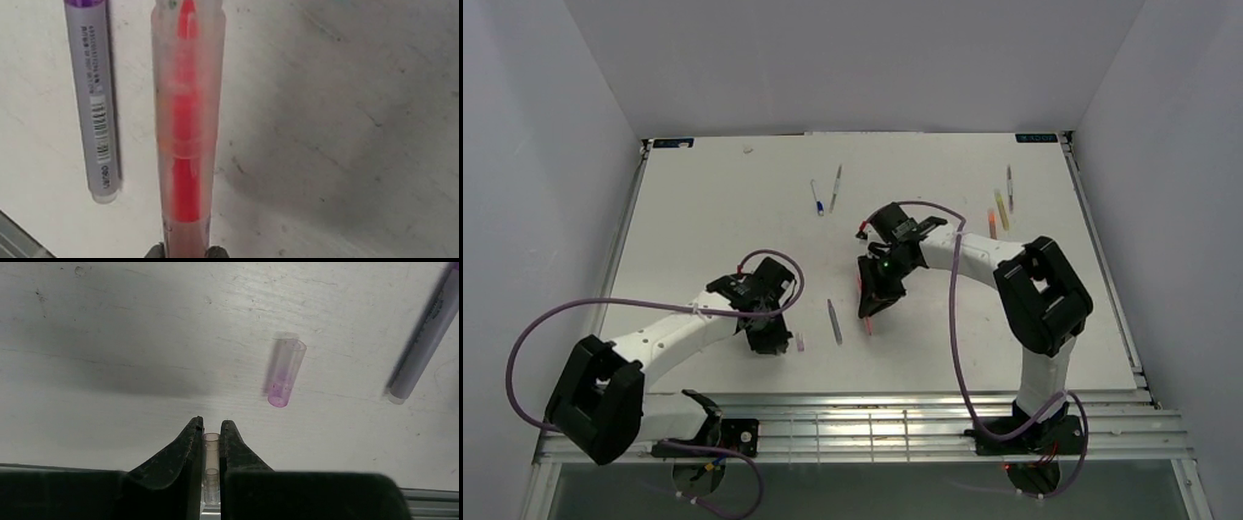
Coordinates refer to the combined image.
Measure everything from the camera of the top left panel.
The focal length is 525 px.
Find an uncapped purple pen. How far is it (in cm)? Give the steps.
Location: (90, 71)
Edge pixels: (69, 51), (111, 45)
Size in the image = sqrt((111 - 69)**2 + (51 - 45)**2) = 42 px
Real size ~ 1.2 cm
Depth = focal length * real size / size in the image = 525 * 1.2 / 42 = 15.0 cm
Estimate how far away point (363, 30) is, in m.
0.107
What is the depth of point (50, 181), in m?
0.234
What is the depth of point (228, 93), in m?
0.139
